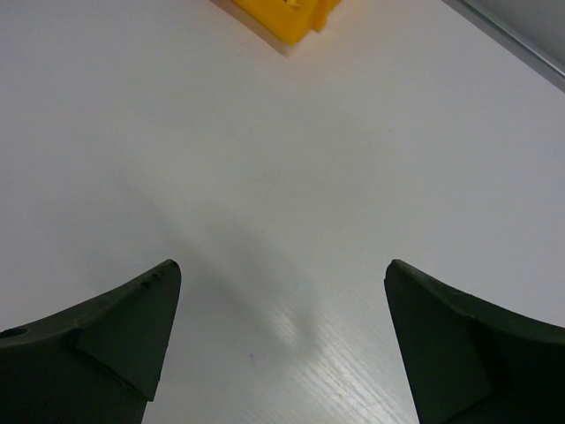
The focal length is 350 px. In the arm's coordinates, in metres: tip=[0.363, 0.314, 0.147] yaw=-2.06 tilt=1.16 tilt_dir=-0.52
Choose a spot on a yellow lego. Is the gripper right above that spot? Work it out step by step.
Yellow lego: pixel (289, 18)
Going straight down, the gripper lands at: (271, 299)
Error right in the picture ≈ 0.013 m
Error up in the picture ≈ 0.262 m
Picture right, in the arm's axes = (cos(yaw), sin(yaw)) = (cos(-2.06), sin(-2.06)) = (-0.470, -0.883)
Picture up, in the arm's axes = (-sin(yaw), cos(yaw)) = (0.883, -0.470)
Move = error right × picture right + error up × picture up = 0.013 × (-0.470, -0.883) + 0.262 × (0.883, -0.470) = (0.225, -0.135) m
Goal = tip + move = (0.363, 0.314) + (0.225, -0.135) = (0.588, 0.179) m
Distance to move = √(0.225² + (-0.135)²) = 0.262 m
Lined up (within 0.02 m)? 0.262 ≥ 0.02, so no
